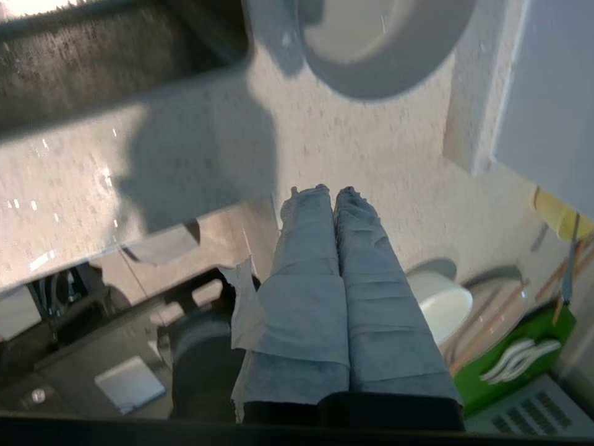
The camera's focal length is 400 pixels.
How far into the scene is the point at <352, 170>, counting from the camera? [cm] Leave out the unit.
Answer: 33.9
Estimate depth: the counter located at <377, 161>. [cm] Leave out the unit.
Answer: 34.5
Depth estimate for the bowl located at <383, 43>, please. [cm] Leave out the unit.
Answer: 28.8
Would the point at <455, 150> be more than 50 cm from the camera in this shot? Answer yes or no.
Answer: No.
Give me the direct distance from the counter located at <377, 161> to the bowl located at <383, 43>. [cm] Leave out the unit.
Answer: 9.5
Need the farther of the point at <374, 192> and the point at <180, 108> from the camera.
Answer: point at <374, 192>
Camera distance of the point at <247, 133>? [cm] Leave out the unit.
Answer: 28.1
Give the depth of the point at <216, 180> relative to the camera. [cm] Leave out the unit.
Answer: 29.1
